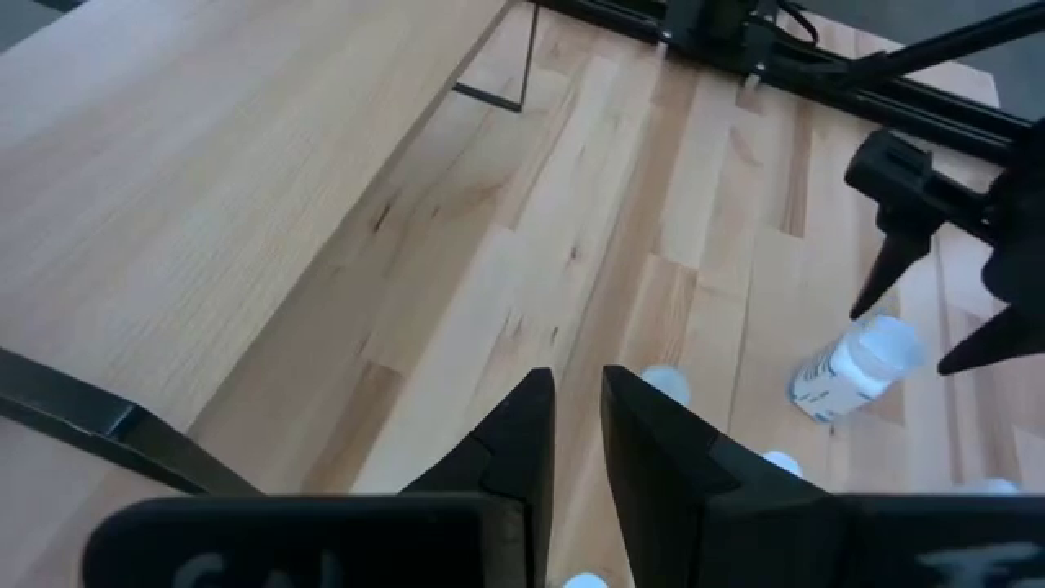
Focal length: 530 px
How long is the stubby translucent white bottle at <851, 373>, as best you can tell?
Looks like 9.0 centimetres.
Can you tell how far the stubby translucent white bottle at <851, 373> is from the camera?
The stubby translucent white bottle at <851, 373> sits about 34.0 centimetres away.
